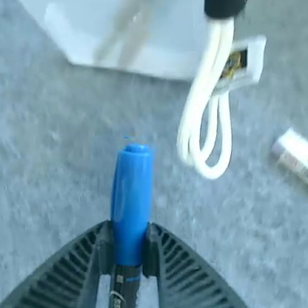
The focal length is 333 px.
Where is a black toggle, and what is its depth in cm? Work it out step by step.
Location: (225, 1)
Edge pixels: (204, 5), (244, 5)
Apparent span = 244 - 204 = 40 px
Physical span ~ 1.6 cm
Depth = focal length * physical span / apparent span = 333 * 1.6 / 40 = 13.3 cm
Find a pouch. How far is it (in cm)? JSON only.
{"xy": [116, 28], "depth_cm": 23.1}
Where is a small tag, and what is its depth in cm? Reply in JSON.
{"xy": [244, 59], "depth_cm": 16.4}
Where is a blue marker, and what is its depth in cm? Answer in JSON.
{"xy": [129, 198], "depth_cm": 12.0}
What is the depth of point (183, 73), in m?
0.269
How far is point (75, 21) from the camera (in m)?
0.232
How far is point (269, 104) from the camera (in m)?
0.268
